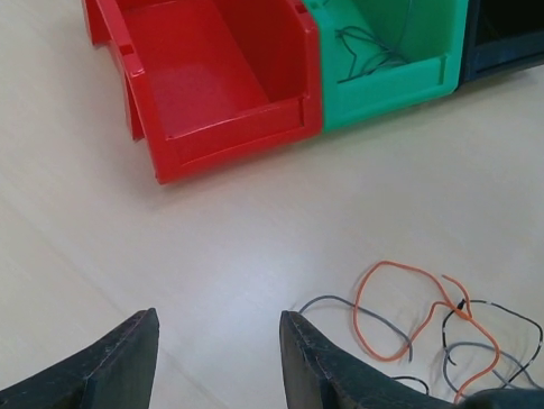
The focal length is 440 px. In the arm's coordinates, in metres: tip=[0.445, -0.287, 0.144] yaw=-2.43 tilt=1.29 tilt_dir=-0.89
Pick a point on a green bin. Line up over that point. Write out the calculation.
Green bin: pixel (393, 47)
Where the gripper would land: (201, 377)
Offset right in the picture: about 0.152 m
Offset up in the picture: about 0.268 m
Picture right, in the arm's axes = (cos(yaw), sin(yaw)) = (cos(-2.43), sin(-2.43)) = (-0.757, -0.653)
Picture up, in the arm's axes = (-sin(yaw), cos(yaw)) = (0.653, -0.757)
Move = offset right * picture right + offset up * picture up = 0.152 * (-0.757, -0.653) + 0.268 * (0.653, -0.757) = (0.060, -0.302) m
Goal = tip + move = (0.445, -0.287) + (0.060, -0.302) = (0.505, -0.589) m
Length of the move = sqrt(0.060^2 + (-0.302)^2) = 0.308 m
Lined up to begin with (within 0.02 m)? 0.308 >= 0.02, so no
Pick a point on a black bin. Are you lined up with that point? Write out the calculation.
Black bin: pixel (527, 23)
Where the gripper would land: (201, 377)
Offset right in the picture: about 0.268 m
Offset up in the picture: about 0.292 m
Picture right, in the arm's axes = (cos(yaw), sin(yaw)) = (cos(-2.43), sin(-2.43)) = (-0.757, -0.653)
Picture up, in the arm's axes = (-sin(yaw), cos(yaw)) = (0.653, -0.757)
Move = offset right * picture right + offset up * picture up = 0.268 * (-0.757, -0.653) + 0.292 * (0.653, -0.757) = (-0.012, -0.396) m
Goal = tip + move = (0.445, -0.287) + (-0.012, -0.396) = (0.433, -0.683) m
Length of the move = sqrt((-0.012)^2 + (-0.396)^2) = 0.396 m
Lined up (within 0.02 m)? 0.396 >= 0.02, so no
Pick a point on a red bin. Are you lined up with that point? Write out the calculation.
Red bin: pixel (218, 67)
Where the gripper would land: (201, 377)
Offset right in the picture: about 0.007 m
Offset up in the picture: about 0.234 m
Picture right, in the arm's axes = (cos(yaw), sin(yaw)) = (cos(-2.43), sin(-2.43)) = (-0.757, -0.653)
Picture up, in the arm's axes = (-sin(yaw), cos(yaw)) = (0.653, -0.757)
Move = offset right * picture right + offset up * picture up = 0.007 * (-0.757, -0.653) + 0.234 * (0.653, -0.757) = (0.148, -0.182) m
Goal = tip + move = (0.445, -0.287) + (0.148, -0.182) = (0.593, -0.469) m
Length of the move = sqrt(0.148^2 + (-0.182)^2) = 0.235 m
Lined up (within 0.02 m)? 0.235 >= 0.02, so no
